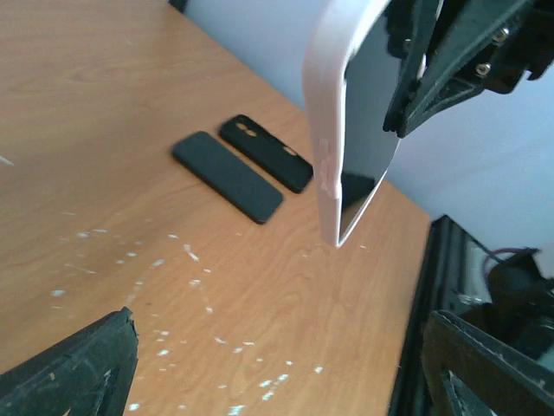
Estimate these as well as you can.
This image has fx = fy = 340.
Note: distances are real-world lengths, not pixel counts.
> dist point (271, 201) to point (443, 358)?
Somewhere around 36 centimetres.
> distance from camera to point (482, 80)?
It's 19 centimetres away.
> Depth of point (304, 224) from the viewer?
The camera is 45 centimetres from point (304, 224).
